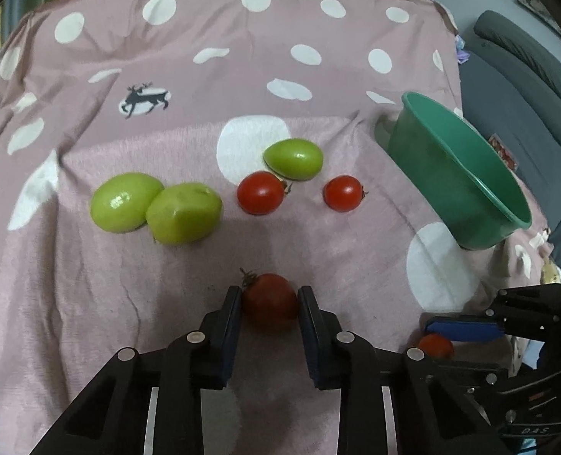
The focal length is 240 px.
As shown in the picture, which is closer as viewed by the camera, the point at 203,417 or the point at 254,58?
the point at 203,417

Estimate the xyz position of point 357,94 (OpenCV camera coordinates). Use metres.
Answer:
(0.138, -0.234, 0.353)

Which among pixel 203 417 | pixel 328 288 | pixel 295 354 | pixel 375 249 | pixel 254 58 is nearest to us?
pixel 203 417

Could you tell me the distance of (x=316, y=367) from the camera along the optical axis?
68 mm

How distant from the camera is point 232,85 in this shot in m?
0.27

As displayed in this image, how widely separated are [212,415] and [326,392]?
0.06 m

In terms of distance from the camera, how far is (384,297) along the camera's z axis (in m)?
0.14

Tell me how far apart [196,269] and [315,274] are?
0.07 metres

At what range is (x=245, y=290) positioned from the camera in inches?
4.44

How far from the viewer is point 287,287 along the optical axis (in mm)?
113

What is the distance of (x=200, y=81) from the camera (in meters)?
0.27

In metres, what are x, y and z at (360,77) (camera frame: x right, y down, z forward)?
(0.179, -0.329, 0.421)

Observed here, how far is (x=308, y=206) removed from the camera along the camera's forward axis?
176mm

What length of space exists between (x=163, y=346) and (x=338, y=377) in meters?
0.09

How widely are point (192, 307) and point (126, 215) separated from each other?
0.07m

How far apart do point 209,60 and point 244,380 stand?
1.414 ft

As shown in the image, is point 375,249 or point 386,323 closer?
point 386,323

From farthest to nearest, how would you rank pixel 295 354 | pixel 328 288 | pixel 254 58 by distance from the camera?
pixel 254 58, pixel 328 288, pixel 295 354

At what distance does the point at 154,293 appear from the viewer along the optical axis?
0.377ft

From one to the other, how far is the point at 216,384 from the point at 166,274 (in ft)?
0.26

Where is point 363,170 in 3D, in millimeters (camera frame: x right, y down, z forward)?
(73, -50, 195)

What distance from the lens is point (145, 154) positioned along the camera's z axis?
0.15m

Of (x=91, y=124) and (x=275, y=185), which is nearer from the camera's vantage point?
(x=275, y=185)
